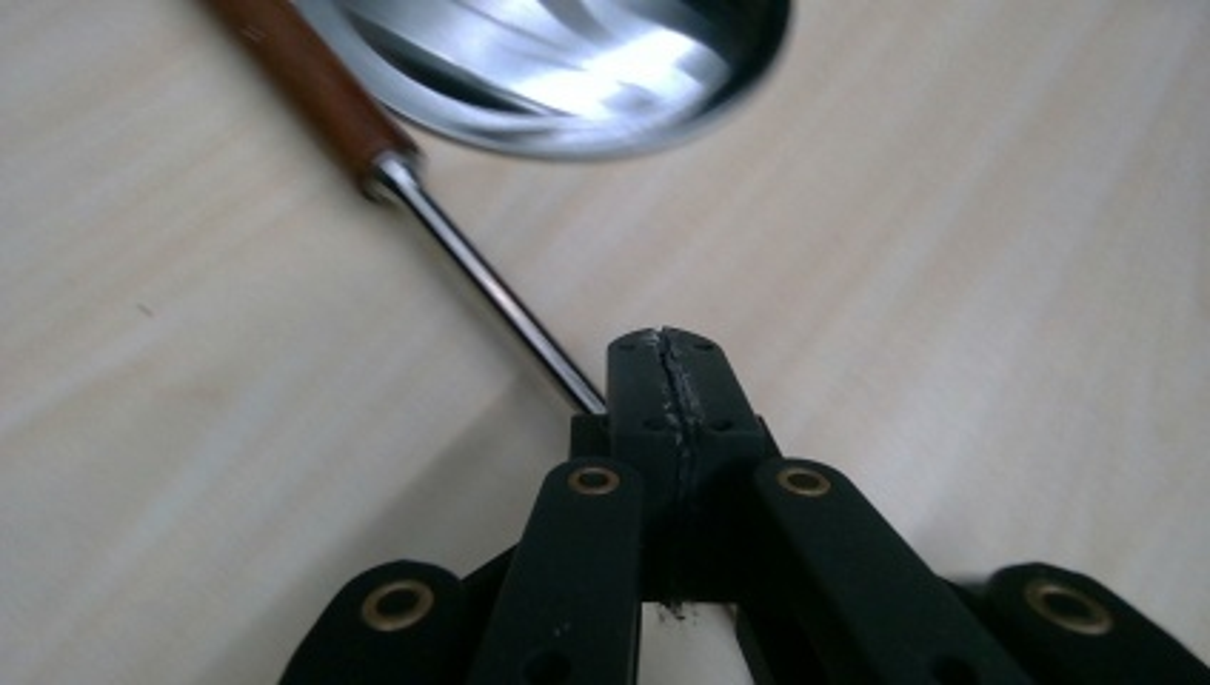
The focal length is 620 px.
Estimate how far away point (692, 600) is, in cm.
8.1
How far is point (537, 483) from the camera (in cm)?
13.1
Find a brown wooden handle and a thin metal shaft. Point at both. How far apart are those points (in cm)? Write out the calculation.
Brown wooden handle: at (355, 121), depth ≈ 14.3 cm
Thin metal shaft: at (398, 178), depth ≈ 14.1 cm
Offset across the image ≈ 1.7 cm
Depth offset = 14.3 - 14.1 = 0.2 cm
Total distance = √(offset across the image² + depth offset²) = √(1.7² + 0.2²) = 1.7 cm
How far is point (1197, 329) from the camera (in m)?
0.166
